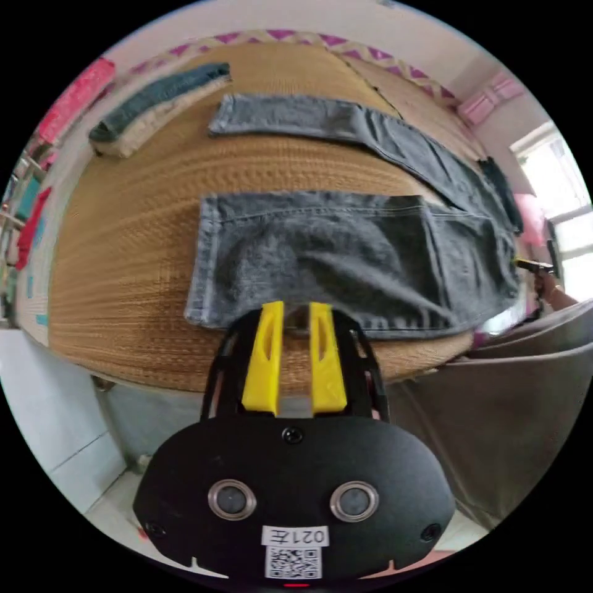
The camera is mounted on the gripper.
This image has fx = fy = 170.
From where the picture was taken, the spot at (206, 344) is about nineteen centimetres away.
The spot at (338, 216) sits twenty-two centimetres from the camera.
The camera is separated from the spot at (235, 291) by nineteen centimetres.
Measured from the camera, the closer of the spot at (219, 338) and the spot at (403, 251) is the spot at (219, 338).
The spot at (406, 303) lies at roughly twenty-one centimetres from the camera.
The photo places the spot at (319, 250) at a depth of twenty-one centimetres.
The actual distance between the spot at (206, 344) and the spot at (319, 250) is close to eighteen centimetres.
